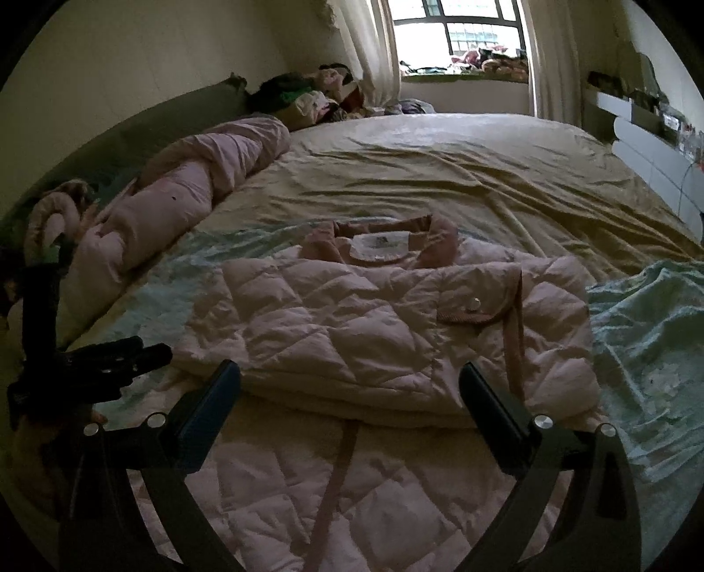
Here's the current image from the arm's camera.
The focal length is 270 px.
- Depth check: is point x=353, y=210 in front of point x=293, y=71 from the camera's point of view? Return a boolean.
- true
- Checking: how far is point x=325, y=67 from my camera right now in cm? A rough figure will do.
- 190cm
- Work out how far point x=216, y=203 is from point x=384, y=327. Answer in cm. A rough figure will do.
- 89cm
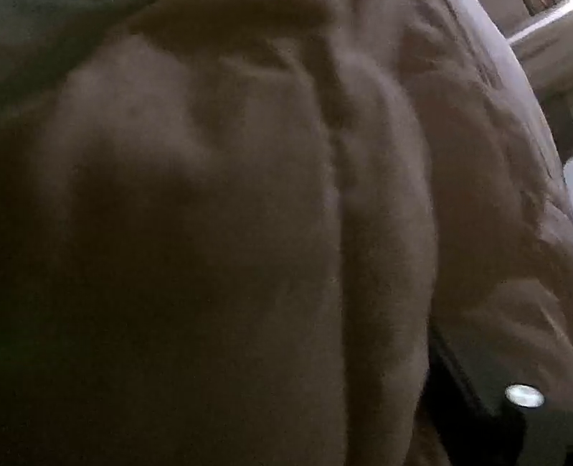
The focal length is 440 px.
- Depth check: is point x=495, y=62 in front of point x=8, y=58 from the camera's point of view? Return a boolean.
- false
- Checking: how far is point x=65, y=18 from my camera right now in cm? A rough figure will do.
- 14cm
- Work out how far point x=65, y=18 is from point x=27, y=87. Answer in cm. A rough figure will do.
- 4cm
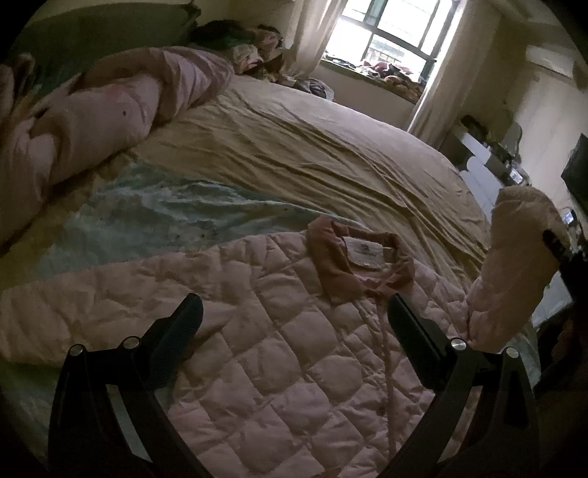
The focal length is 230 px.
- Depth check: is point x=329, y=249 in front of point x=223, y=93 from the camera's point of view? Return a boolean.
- true
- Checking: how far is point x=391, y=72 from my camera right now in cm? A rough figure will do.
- 193cm
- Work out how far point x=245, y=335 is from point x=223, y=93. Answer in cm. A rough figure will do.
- 112cm
